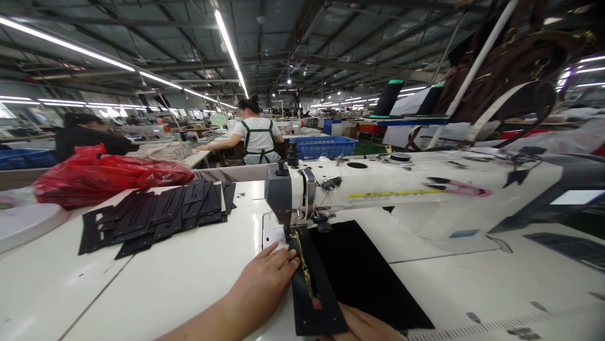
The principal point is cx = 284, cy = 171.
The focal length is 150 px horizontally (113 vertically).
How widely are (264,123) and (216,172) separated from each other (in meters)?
0.789

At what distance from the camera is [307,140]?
1938 millimetres

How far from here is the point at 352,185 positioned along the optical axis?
205mm

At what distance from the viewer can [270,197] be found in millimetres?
207

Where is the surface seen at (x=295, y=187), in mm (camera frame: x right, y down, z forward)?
(15, 29, 199)

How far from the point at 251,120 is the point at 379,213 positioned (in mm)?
1308

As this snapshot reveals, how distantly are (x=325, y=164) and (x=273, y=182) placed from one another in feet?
0.302

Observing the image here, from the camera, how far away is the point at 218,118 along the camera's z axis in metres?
3.376

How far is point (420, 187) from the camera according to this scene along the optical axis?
0.710 feet

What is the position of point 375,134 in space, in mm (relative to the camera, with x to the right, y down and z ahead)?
(2983, -1566, 4815)

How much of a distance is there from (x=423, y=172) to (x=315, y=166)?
154mm

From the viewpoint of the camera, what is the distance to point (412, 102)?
560mm

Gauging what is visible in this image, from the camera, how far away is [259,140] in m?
1.414

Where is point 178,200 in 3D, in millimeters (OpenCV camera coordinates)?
(-324, 120, 452)

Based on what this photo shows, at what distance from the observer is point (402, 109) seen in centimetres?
57.0

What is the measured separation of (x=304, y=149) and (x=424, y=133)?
11.217ft

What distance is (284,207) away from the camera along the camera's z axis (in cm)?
21.6
